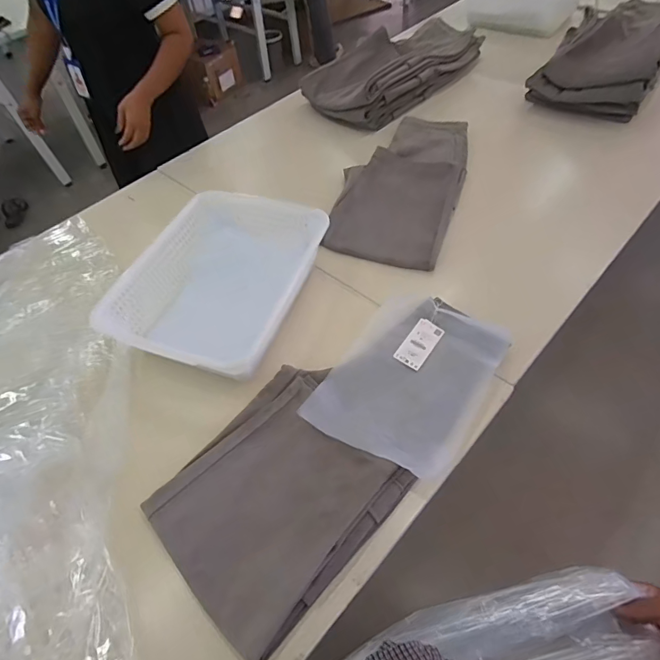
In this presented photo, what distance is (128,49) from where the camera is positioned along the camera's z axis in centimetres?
116.8

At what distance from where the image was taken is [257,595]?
1.794 ft

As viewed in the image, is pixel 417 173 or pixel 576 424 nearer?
pixel 417 173

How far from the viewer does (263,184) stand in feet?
6.395

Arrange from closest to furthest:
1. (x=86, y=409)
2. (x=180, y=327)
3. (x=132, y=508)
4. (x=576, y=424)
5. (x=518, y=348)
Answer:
1. (x=132, y=508)
2. (x=86, y=409)
3. (x=180, y=327)
4. (x=576, y=424)
5. (x=518, y=348)

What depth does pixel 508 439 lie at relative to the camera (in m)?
1.851

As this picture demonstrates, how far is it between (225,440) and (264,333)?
0.232m

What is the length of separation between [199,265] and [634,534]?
6.027 feet

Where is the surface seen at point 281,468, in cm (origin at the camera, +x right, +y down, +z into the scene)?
(-7.8, 22.5, 65.0)

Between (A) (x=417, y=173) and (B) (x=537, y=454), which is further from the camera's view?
(B) (x=537, y=454)

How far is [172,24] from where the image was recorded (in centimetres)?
112.2

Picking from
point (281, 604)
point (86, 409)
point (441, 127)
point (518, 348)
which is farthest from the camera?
point (518, 348)

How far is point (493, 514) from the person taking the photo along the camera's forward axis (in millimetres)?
1840

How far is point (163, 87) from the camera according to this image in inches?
45.72

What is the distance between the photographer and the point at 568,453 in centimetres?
169.6

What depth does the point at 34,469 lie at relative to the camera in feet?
2.089

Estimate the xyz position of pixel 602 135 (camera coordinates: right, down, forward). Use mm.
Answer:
(801, -565, 1260)

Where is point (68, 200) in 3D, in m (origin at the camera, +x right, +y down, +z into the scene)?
(-1.407, -0.686, 2.289)

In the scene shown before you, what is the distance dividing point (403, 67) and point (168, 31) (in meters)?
0.638

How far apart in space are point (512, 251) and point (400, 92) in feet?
3.026

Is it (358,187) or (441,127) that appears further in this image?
(441,127)

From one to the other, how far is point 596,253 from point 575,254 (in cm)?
8.4

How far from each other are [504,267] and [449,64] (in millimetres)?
929
